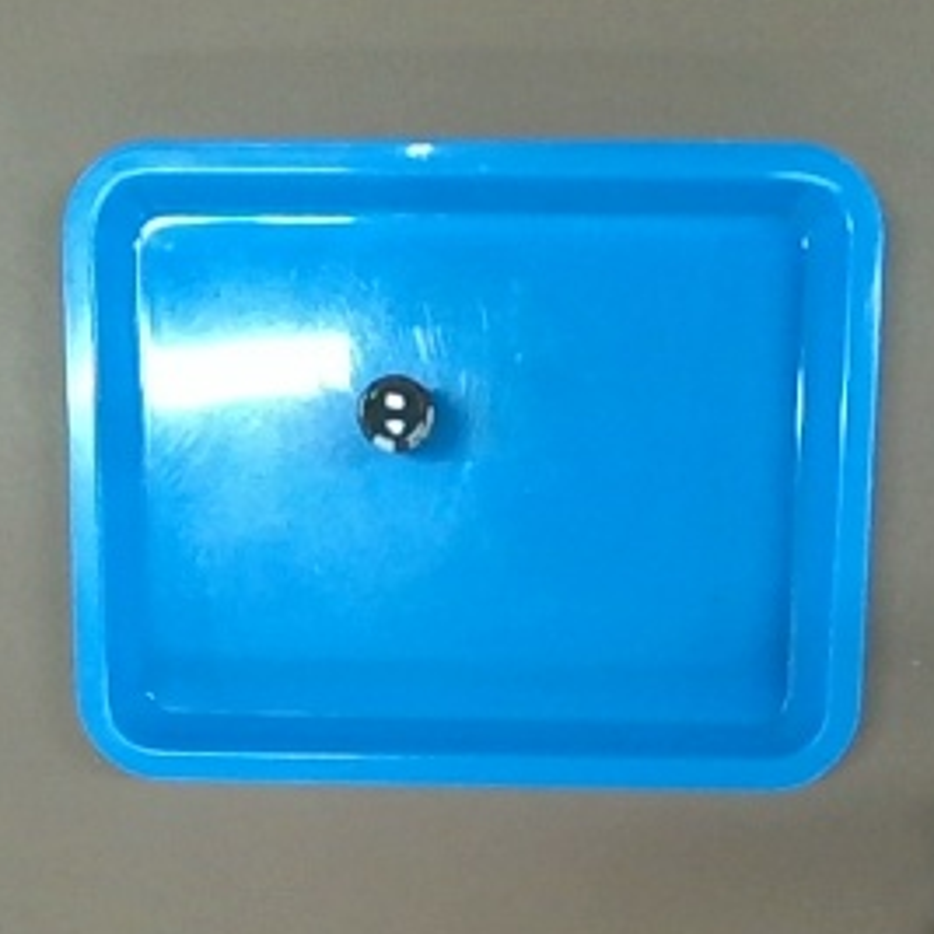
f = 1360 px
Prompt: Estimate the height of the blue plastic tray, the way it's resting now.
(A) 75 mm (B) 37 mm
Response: B

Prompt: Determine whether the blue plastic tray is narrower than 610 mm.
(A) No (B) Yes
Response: B

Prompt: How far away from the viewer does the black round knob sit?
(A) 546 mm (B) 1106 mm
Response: A

